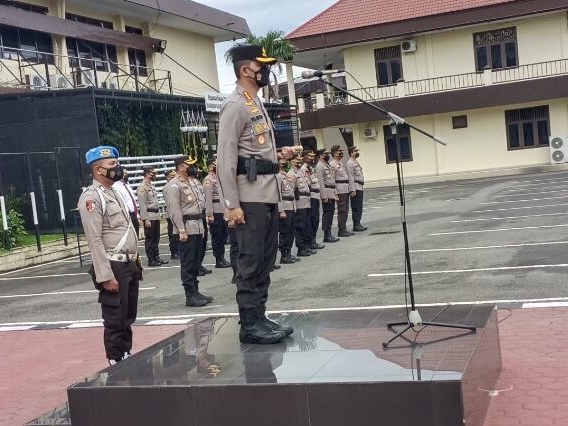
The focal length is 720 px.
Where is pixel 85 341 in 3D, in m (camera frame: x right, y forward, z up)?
(-2.18, 7.81, -1.41)

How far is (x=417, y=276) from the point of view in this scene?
9.63 m

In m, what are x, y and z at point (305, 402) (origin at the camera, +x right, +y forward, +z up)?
(0.12, 3.96, -1.04)

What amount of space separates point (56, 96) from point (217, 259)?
8.41 metres

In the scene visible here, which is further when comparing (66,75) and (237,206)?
(66,75)

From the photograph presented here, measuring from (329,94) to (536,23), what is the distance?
30.1 ft

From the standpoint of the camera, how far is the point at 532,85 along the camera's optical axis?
96.5ft

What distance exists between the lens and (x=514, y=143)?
31.3 metres

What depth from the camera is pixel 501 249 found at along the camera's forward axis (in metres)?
11.1

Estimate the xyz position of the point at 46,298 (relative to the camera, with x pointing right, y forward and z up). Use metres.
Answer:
(-3.72, 11.12, -1.34)

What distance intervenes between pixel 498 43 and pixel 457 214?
55.1 ft

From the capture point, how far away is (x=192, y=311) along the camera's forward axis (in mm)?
8862

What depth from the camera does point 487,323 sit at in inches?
194

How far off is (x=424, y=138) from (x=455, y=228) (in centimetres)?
1822

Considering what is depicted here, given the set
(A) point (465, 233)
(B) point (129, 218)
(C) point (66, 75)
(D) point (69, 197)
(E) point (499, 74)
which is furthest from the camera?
(E) point (499, 74)

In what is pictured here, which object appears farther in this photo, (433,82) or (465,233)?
(433,82)

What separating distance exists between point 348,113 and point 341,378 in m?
28.6

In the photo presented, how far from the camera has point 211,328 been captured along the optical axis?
5.81 meters

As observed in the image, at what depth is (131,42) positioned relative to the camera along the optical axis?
1045 inches

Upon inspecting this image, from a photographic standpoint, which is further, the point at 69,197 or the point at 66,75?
the point at 66,75

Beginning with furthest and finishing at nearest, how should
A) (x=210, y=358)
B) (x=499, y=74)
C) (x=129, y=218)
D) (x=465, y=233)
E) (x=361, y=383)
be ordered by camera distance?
(x=499, y=74)
(x=465, y=233)
(x=129, y=218)
(x=210, y=358)
(x=361, y=383)

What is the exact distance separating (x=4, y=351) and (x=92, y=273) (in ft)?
9.54

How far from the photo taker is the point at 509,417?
4430 millimetres
